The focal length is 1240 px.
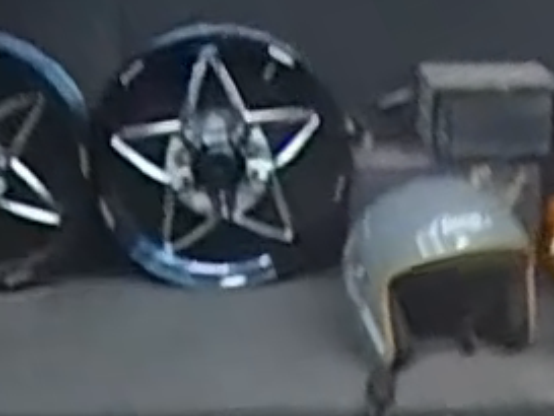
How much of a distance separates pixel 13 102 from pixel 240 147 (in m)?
0.346

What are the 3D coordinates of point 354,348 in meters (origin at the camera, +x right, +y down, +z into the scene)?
(0.098, 0.178, 1.576)

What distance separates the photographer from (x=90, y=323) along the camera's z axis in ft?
6.073

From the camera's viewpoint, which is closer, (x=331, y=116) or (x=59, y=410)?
(x=59, y=410)

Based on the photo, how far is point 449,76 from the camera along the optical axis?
1960 millimetres

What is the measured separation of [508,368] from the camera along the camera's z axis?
159.2 cm

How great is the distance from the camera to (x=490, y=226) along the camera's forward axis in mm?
1570

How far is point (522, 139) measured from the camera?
1993 mm

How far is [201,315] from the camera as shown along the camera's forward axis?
1809mm

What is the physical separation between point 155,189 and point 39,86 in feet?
0.769

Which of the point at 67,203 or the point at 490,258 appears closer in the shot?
the point at 490,258

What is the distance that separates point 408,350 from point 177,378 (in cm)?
30.3

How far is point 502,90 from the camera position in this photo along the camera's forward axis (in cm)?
192.3

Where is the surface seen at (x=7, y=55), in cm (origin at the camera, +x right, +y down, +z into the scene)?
(-39.7, -22.4, 183.9)

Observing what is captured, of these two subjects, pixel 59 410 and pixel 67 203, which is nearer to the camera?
pixel 59 410

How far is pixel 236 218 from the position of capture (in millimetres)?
1922

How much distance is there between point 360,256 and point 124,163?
0.490 meters

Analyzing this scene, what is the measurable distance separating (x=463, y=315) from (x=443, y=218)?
0.128 metres

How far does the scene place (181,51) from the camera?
6.210ft

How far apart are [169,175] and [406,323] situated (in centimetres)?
49.4

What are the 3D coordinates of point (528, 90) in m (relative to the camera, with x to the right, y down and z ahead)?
(0.390, -0.182, 1.918)
